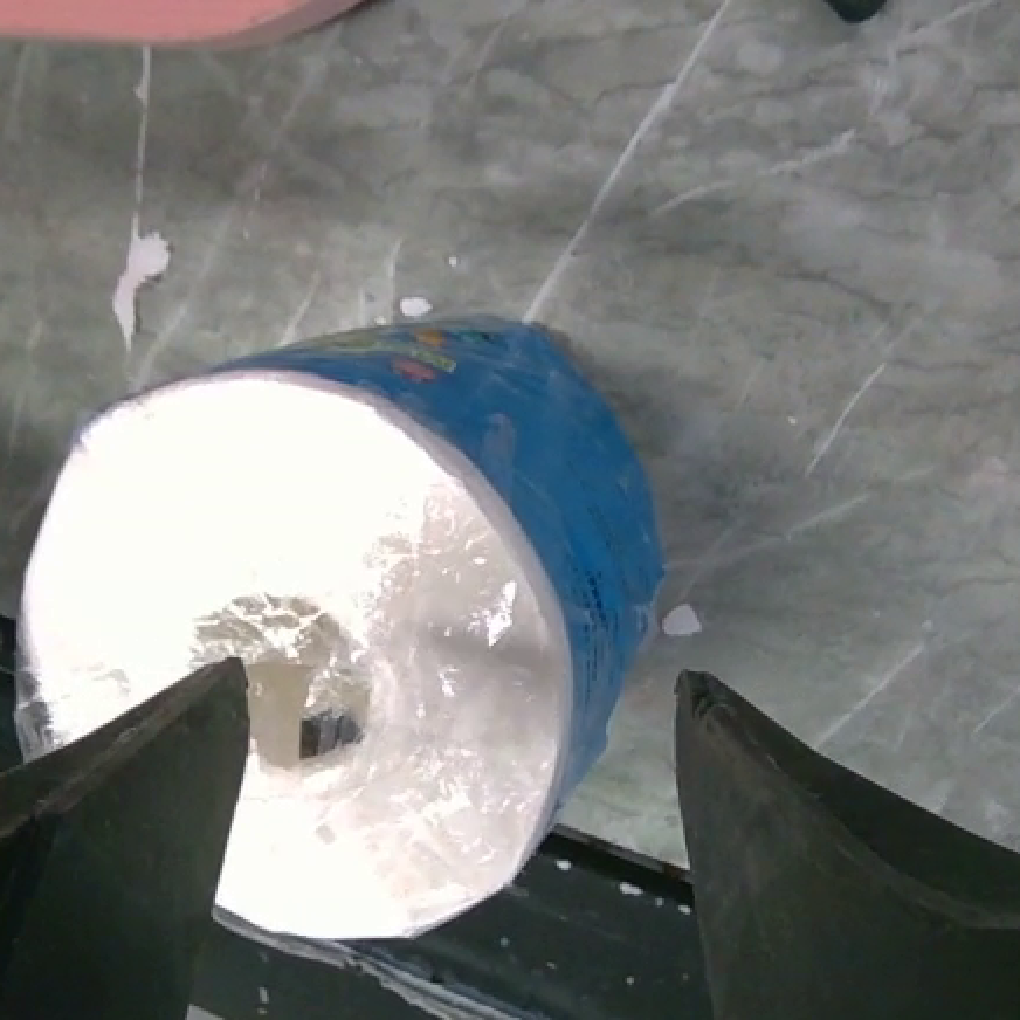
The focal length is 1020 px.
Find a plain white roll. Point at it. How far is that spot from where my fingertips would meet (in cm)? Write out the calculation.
Where the fingertips would meet: at (453, 684), depth: about 14.9 cm
Plain white roll: at (279, 532), depth: about 17.1 cm
Ahead = object depth - fingertip depth = 17.1 - 14.9 = 2.2 cm
Right of the fingertips: about -3.0 cm
Down from the fingertips: about -2.3 cm
Straight-line distance = sqrt(ahead^2 + right^2 + down^2) = sqrt(2.2^2 + (-3.0)^2 + (-2.3)^2) = 4.4 cm
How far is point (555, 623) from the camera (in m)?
0.16
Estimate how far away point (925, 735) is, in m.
0.26
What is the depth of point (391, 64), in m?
0.24
